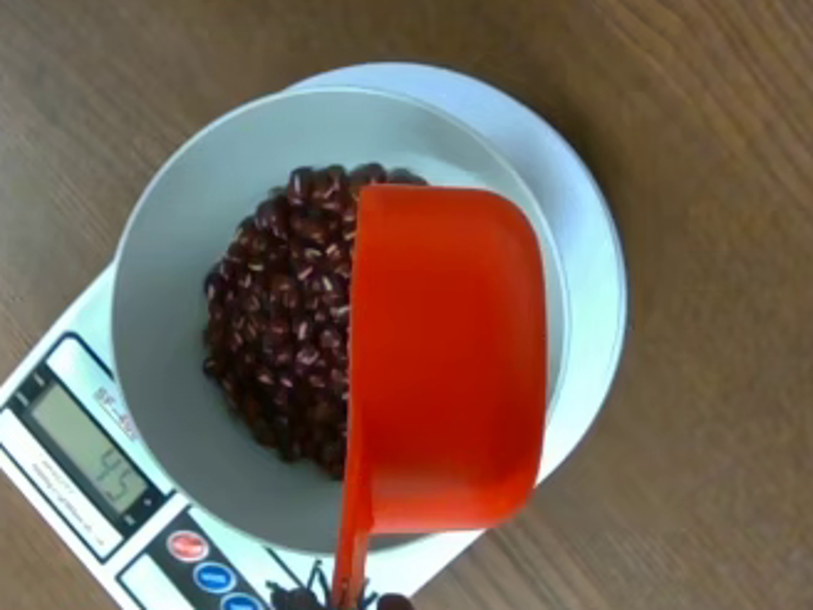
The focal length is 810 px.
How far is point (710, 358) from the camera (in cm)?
27.2
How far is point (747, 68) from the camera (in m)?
0.268
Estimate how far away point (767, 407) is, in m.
0.270
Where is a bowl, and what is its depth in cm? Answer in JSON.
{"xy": [308, 127], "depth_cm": 22.3}
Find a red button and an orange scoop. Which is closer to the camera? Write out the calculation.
Red button: at (187, 546), depth ≈ 28.4 cm
Orange scoop: at (447, 274), depth ≈ 11.4 cm
Comparison: 11.4 < 28.4
Closer to the camera: orange scoop
